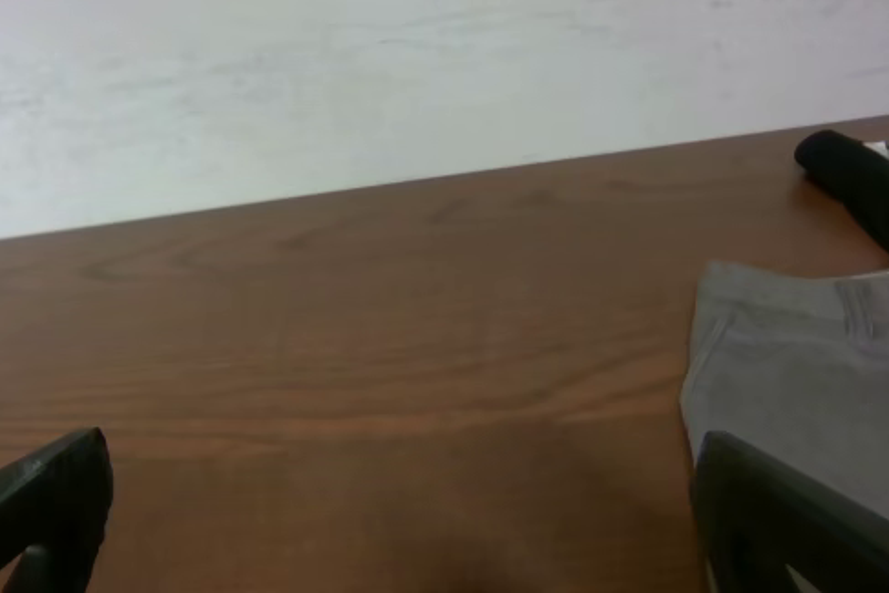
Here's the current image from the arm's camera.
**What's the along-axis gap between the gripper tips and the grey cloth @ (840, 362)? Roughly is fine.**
19 cm

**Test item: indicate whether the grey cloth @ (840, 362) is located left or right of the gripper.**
right

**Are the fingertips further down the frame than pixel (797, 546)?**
no

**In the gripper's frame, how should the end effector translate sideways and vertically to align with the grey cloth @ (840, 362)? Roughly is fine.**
right: 23 cm and down: 11 cm

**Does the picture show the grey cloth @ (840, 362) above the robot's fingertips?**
yes

